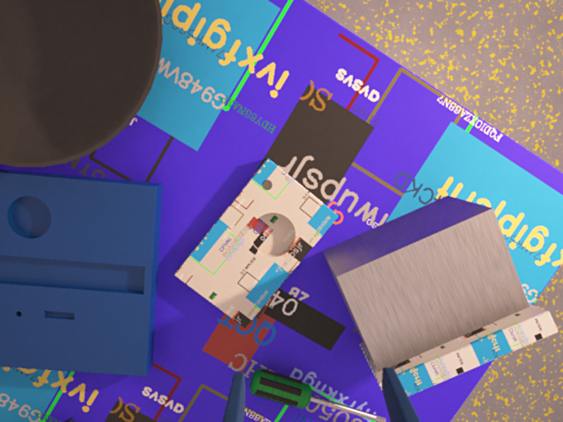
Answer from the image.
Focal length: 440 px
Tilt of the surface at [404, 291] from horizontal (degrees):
0
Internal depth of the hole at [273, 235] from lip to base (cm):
1.0
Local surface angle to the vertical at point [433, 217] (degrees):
0
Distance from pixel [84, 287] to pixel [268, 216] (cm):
15.8
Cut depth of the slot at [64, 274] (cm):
0.7
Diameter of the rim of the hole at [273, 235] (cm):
3.7
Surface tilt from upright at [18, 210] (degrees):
89
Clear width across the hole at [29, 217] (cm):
3.3
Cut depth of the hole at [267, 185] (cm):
0.5
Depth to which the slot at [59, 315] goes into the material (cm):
0.3
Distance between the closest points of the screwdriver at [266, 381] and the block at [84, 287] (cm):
8.6
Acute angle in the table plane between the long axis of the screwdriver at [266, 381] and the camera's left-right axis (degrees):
20
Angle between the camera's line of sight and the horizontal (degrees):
81
